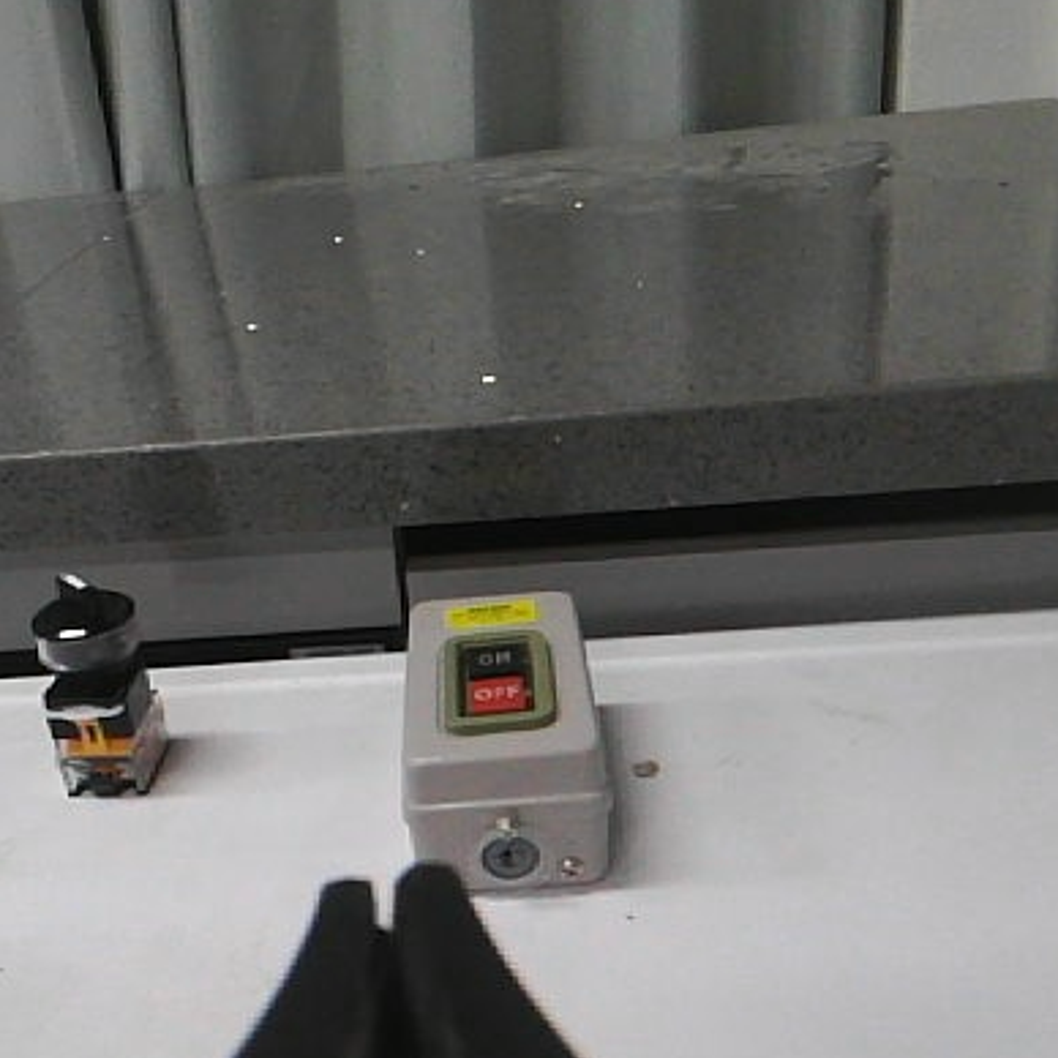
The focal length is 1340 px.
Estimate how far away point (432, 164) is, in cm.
103.1
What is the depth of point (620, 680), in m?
0.498
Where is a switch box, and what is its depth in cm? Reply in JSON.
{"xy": [505, 751], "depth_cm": 37.4}
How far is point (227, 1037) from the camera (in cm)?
35.8
